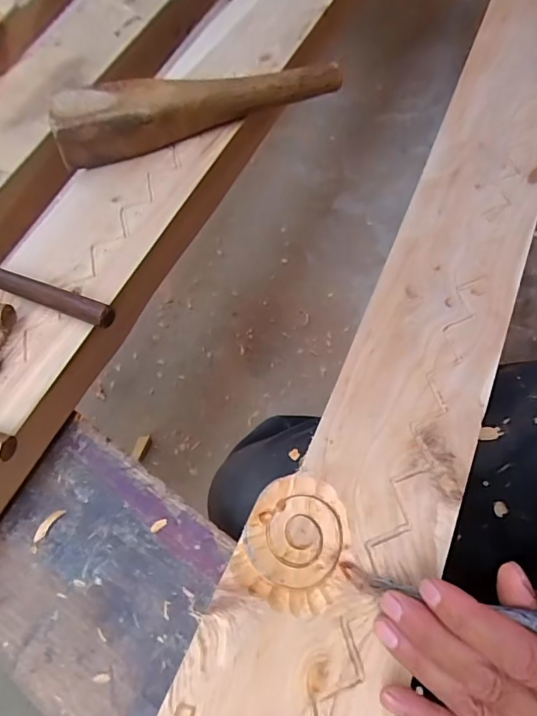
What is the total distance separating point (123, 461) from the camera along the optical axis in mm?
372

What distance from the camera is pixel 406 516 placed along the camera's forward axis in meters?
0.299

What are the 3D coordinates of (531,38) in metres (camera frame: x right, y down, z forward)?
(0.319, -0.387, 0.575)

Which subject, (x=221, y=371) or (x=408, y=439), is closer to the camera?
(x=408, y=439)

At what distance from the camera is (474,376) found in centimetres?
34.6

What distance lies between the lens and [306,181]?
134.3 centimetres

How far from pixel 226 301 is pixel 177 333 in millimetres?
139

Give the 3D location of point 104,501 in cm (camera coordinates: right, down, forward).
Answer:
(-12.3, 10.8, 35.6)

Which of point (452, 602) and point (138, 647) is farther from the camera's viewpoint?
point (138, 647)

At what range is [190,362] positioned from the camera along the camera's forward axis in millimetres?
1028

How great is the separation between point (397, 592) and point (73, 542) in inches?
8.92

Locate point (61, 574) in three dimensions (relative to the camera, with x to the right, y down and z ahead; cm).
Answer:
(-14.5, 15.1, 33.2)

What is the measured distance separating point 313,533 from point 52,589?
187mm

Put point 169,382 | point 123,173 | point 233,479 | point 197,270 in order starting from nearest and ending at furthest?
1. point 233,479
2. point 123,173
3. point 169,382
4. point 197,270

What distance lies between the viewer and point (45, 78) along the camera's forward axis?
51.8cm

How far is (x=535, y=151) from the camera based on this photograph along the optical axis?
18.46 inches

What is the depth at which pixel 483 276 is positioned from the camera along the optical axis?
0.391 m

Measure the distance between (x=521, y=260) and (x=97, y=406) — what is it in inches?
32.64

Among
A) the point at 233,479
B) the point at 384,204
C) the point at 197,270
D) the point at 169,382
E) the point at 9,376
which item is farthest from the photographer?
the point at 384,204

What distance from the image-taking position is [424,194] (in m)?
0.437

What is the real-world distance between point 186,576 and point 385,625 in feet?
0.461

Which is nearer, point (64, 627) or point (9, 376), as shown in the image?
point (64, 627)

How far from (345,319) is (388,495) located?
2.639 feet
